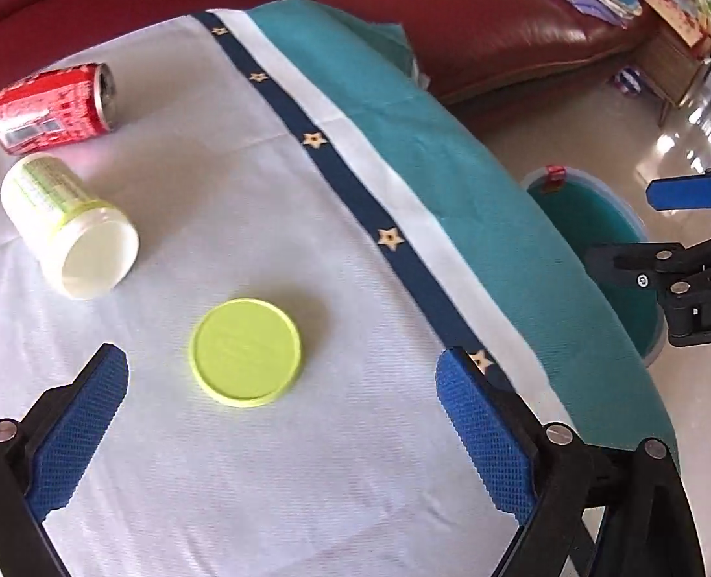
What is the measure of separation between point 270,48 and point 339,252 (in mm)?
220

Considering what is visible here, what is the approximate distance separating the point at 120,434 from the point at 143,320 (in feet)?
0.21

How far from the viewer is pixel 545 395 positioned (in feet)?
0.70

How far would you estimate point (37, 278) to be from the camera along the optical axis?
0.18 m

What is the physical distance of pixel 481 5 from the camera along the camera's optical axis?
0.59 meters

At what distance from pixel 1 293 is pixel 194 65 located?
0.800ft

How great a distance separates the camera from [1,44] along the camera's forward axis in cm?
35.9

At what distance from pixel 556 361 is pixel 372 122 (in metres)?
0.21

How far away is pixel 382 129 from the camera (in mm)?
278

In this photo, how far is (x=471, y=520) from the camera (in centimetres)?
17.8

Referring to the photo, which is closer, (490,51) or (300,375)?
(300,375)

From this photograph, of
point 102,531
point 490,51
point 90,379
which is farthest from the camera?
point 490,51

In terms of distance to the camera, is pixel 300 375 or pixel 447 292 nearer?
pixel 300 375

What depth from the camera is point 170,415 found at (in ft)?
0.57

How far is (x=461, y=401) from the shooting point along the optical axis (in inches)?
4.06

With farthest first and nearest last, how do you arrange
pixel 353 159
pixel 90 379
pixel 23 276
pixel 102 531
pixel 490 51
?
pixel 490 51
pixel 353 159
pixel 23 276
pixel 102 531
pixel 90 379

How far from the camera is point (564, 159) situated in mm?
1061

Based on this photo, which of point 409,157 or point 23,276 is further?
point 409,157

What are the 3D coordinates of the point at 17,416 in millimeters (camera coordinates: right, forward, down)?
(-175, 150, 78)

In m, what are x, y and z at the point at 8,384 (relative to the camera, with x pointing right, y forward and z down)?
(-0.186, 0.155, 0.062)

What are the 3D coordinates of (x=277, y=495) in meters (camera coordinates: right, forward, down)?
(-0.032, 0.169, 0.099)

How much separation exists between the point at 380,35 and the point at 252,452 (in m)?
0.48

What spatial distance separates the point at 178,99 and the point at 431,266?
0.743 feet
